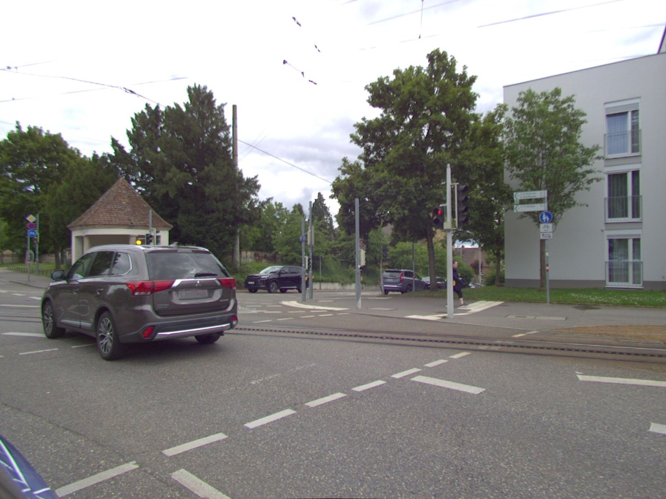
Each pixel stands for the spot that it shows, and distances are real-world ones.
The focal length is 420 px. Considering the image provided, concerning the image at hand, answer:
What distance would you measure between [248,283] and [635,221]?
18.0 meters

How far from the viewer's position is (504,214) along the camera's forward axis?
19980 millimetres

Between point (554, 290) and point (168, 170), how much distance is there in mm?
21638

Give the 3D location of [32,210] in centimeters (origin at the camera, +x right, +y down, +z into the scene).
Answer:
(-2365, -298, 3290)

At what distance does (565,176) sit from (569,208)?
353cm

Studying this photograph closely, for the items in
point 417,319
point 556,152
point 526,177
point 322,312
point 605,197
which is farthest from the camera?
point 605,197

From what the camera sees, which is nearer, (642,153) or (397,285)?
(642,153)

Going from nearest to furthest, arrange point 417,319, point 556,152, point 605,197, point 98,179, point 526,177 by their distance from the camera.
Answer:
point 417,319 < point 556,152 < point 526,177 < point 605,197 < point 98,179

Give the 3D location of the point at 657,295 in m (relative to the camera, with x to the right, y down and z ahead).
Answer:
(11.67, 1.62, 14.83)

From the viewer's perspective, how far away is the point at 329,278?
35613 millimetres

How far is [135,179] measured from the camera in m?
27.0

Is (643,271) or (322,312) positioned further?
(643,271)

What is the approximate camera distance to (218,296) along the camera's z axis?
213 inches

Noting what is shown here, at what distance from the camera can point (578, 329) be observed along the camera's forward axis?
889 cm

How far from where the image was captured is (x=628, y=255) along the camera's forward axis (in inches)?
691

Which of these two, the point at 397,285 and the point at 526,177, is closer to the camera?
the point at 526,177

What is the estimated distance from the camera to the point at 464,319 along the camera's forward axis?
10.9 m

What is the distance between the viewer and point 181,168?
28204 mm

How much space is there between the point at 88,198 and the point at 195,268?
24227mm

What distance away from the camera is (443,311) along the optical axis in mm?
13964

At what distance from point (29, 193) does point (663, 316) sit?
43715 mm

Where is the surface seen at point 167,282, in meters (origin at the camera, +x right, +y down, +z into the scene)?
(-2.04, 0.40, 5.12)

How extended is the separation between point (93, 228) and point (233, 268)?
20.4m
